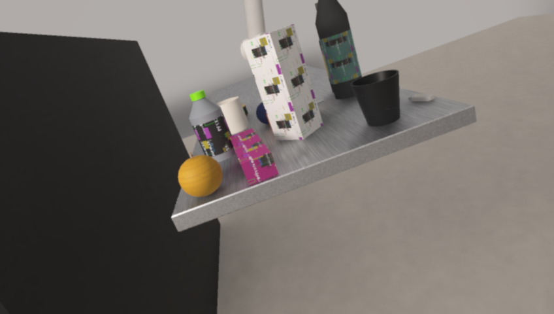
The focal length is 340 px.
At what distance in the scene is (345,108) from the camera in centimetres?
74.2

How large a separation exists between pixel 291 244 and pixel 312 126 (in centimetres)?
125.9

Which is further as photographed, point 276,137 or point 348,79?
point 348,79

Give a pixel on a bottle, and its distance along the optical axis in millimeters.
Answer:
(210, 127), 663 millimeters

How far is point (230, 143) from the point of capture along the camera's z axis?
2.275ft

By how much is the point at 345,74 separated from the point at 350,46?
0.064m

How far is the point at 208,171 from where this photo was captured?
1.692 feet

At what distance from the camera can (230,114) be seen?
84.7cm

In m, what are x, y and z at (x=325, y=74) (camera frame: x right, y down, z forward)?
(0.176, -0.301, 1.229)

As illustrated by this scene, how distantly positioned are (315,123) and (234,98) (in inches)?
12.01

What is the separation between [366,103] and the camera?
564 mm

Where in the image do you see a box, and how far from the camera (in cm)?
[253,156], 52.2 cm

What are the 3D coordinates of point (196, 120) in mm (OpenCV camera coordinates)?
(-157, -71, 659)

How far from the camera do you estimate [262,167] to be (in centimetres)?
52.1

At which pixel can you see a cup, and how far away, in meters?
(379, 97), 0.549 meters

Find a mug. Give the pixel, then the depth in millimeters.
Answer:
(234,114), 850 millimeters

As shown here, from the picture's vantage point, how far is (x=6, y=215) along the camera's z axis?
576 millimetres

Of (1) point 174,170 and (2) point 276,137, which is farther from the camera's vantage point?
(1) point 174,170

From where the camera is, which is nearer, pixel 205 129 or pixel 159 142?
pixel 205 129

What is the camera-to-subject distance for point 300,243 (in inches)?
70.48

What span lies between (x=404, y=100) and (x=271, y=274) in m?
1.220
